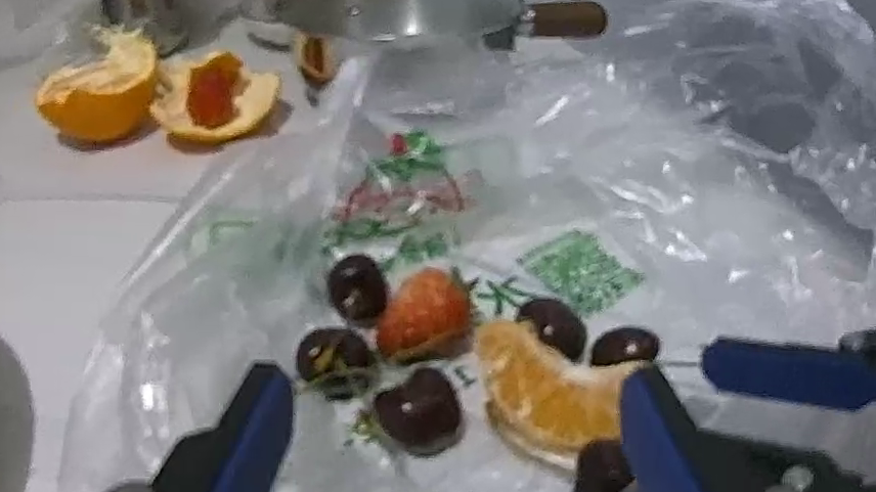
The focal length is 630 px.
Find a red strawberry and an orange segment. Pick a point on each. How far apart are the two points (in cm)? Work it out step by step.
Red strawberry: at (425, 319), depth ≈ 22.6 cm
Orange segment: at (550, 402), depth ≈ 19.8 cm
Offset in the image plane ≈ 4.8 cm
Depth offset = 22.6 - 19.8 = 2.8 cm
Total distance = √(offset in the image plane² + depth offset²) = √(4.8² + 2.8²) = 5.6 cm
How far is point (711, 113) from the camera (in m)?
0.291
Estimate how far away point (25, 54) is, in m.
0.549
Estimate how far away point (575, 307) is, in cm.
26.6
